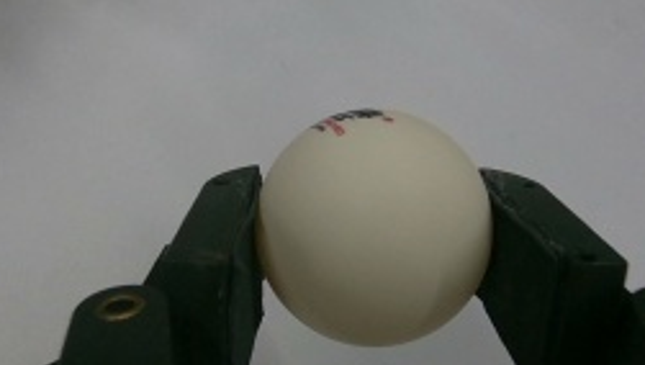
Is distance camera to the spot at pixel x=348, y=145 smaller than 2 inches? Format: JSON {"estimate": false}
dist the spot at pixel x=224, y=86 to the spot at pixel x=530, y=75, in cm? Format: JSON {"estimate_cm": 12.3}
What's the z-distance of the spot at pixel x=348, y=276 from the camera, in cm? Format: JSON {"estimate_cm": 6.8}
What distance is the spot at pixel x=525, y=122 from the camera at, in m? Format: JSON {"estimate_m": 0.215}
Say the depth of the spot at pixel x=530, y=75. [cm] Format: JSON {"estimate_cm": 22.8}
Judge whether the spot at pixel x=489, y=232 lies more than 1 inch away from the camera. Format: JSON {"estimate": true}
